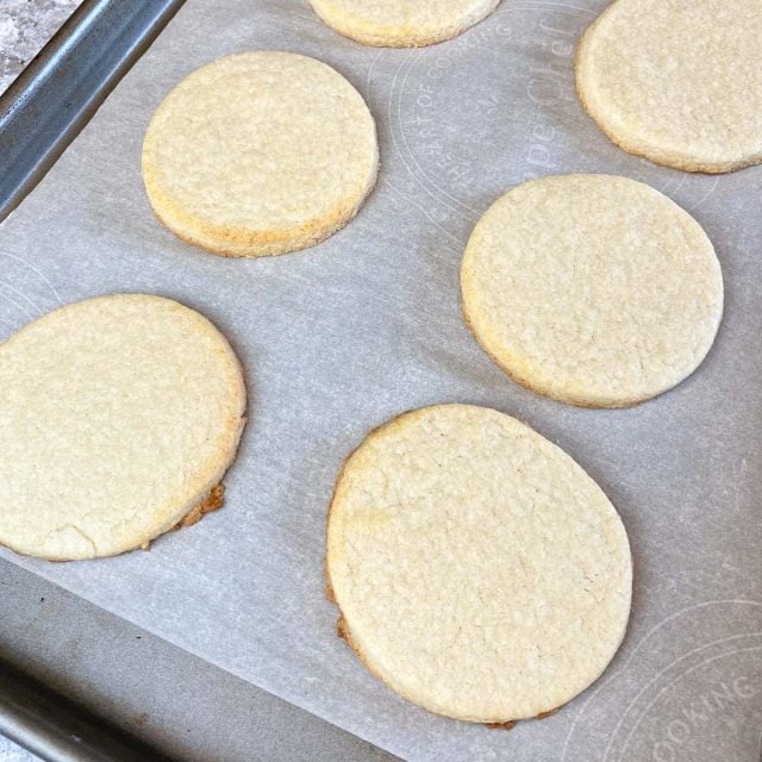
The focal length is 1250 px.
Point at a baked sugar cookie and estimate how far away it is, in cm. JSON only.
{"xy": [476, 564], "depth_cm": 28.2}
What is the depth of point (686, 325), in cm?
30.7
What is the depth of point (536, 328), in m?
0.308
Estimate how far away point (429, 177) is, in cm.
33.6
